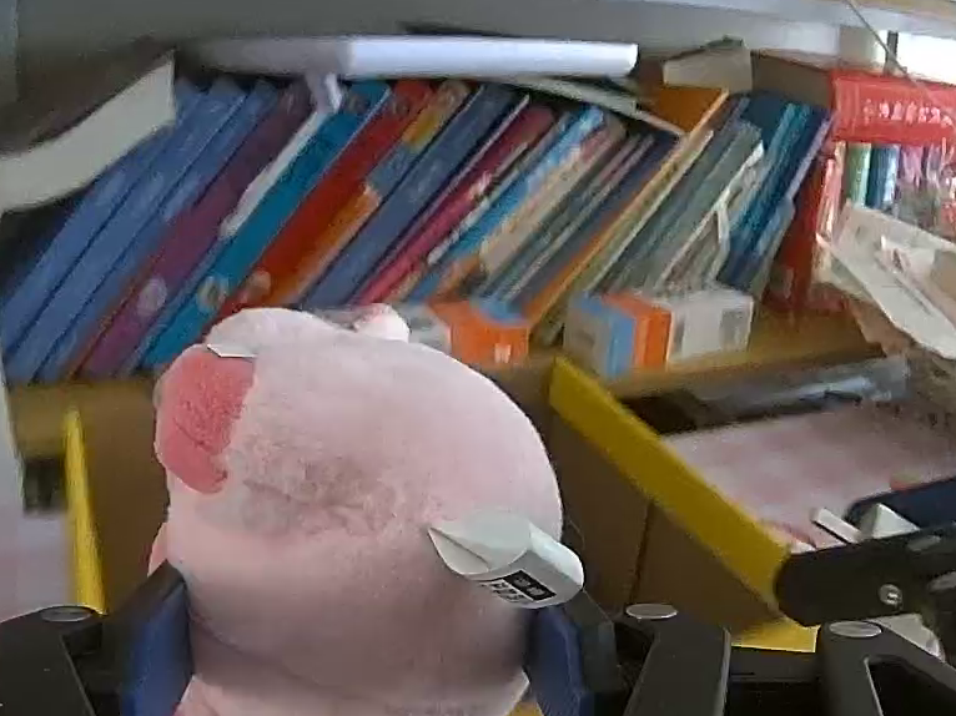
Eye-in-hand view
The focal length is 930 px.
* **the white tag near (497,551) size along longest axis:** 0.7 inches
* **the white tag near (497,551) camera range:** 4.3 inches
